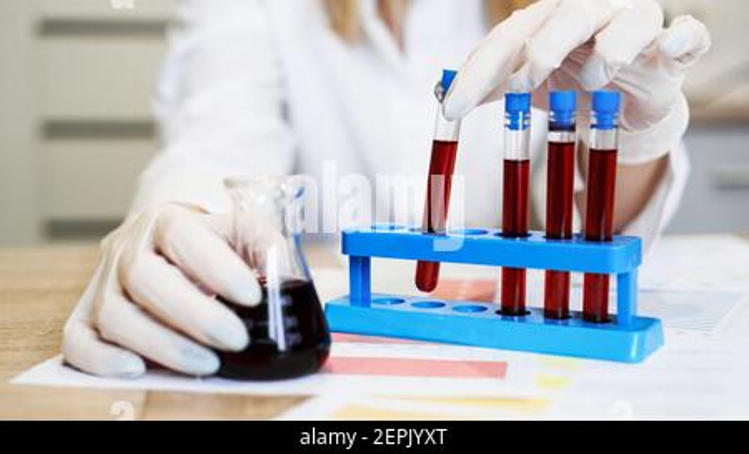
[request] How far off is the glass flask @ (280, 283) from whoever took this picture?
1. 35 inches
2. 53 inches
[reply] 1
[request] How long is the test tube @ (601, 197) please?
1. 3 inches
2. 5 inches
[reply] 2
[request] What would the glass flask @ (280, 283) measure tip to tip?
[reply] 5 inches.
[request] I'd like to know the width of the white latex glove @ (162, 296).
1. 4 inches
2. 2 inches
3. 8 inches
[reply] 1
[request] Tell me if the test tube @ (601, 197) would slide into a 1.1 inches opening without touching the sides.
1. Yes
2. No
[reply] 1
